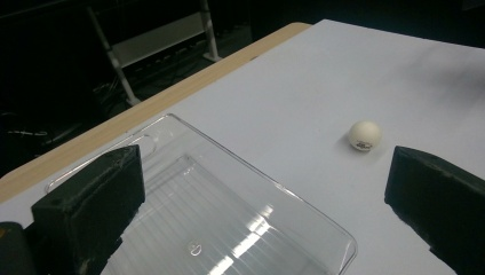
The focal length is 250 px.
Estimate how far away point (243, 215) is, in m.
0.28
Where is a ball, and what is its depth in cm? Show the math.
Location: (365, 135)
Opposite edges: (352, 147), (375, 124)
Apparent size = sqrt((375 - 352)^2 + (147 - 124)^2) = 33 px
Actual size: about 4.0 cm
Depth = focal length * actual size / apparent size = 250 * 4.0 / 33 = 30.3 cm
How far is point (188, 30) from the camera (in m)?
1.87
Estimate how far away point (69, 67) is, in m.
1.19
